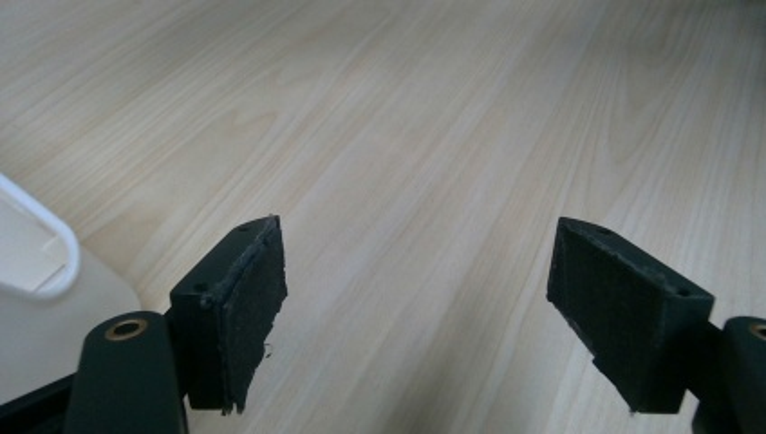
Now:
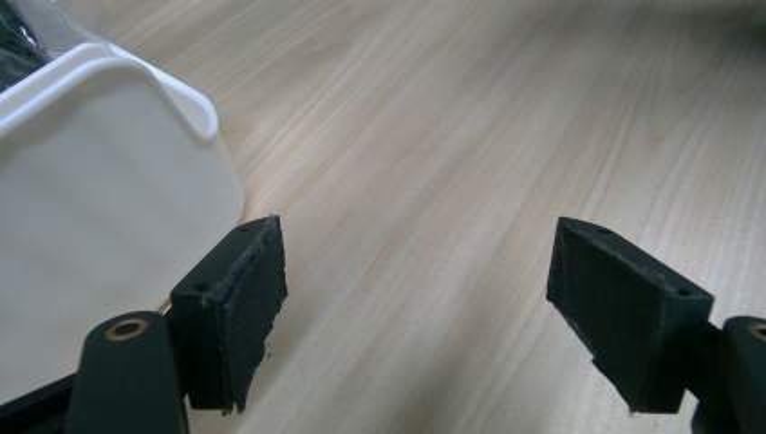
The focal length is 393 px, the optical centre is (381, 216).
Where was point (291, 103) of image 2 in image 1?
[209, 188]
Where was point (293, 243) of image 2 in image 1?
hidden
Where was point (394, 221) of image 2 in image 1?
[313, 331]
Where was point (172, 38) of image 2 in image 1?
[85, 111]
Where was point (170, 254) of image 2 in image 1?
hidden
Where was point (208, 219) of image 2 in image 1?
hidden
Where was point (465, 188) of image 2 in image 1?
[391, 288]
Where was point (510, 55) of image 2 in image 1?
[446, 123]
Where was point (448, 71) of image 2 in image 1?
[380, 144]
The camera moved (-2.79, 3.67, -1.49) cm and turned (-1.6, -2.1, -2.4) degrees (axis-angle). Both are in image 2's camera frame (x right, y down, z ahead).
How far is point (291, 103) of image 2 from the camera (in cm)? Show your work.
Match in image 1: (209, 188)
Lens distortion: small
Without the rotation = (209, 188) rotated by (1.6, 2.1, 2.4) degrees = (227, 171)
Parallax in y = 171 - 103 = 68 px
Pixels from centre = 171 - 216 = -45 px
Depth = (focal length * move down - pixels from centre * move ahead) / parallax = (393 * 3.67 - (-45) * (-1.49)) / 68 = (1442.31 - 67.05) / 68 = 1375.26 / 68 = 20.2 cm
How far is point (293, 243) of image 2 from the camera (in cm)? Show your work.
Match in image 1: hidden, so can't triangulate
Depth by eye ~ 16.4 cm
